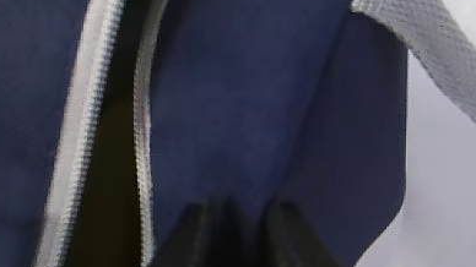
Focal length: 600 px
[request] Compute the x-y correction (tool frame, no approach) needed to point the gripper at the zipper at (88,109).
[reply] Before approaching the zipper at (88,109), the arm must first move 30 millimetres left and 24 millimetres up.
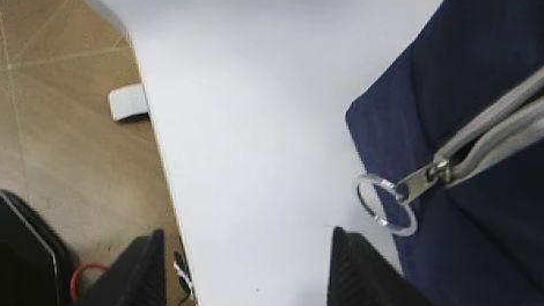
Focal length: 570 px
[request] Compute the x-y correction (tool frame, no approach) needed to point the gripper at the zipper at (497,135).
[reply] Before approaching the zipper at (497,135), the arm must first move 68 millimetres right and 13 millimetres up.
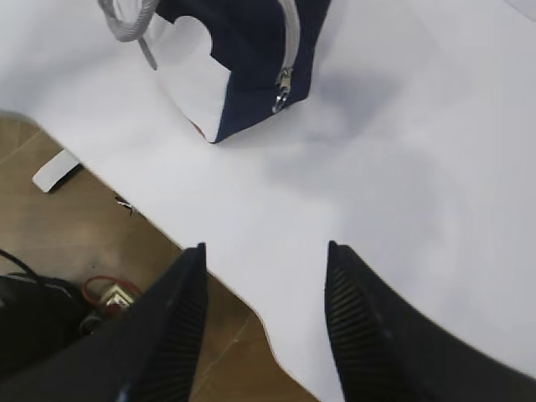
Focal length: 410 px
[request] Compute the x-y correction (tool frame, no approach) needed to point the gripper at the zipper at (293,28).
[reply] Before approaching the zipper at (293,28), the arm must first move 27 millimetres right and 51 millimetres up.
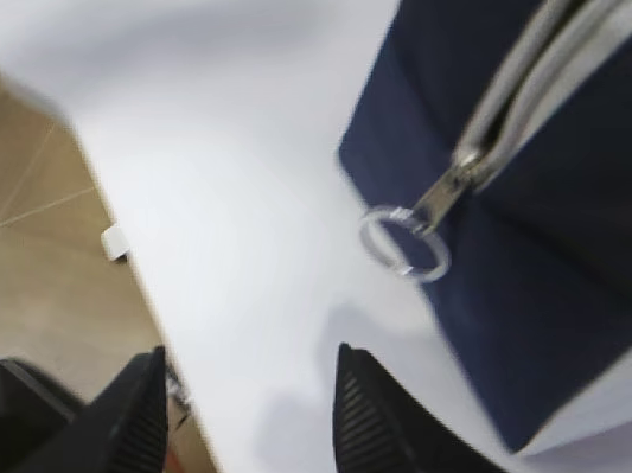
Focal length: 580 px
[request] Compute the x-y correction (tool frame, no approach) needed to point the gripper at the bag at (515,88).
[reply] Before approaching the bag at (515,88), the arm must first move 56 millimetres right and 56 millimetres up.
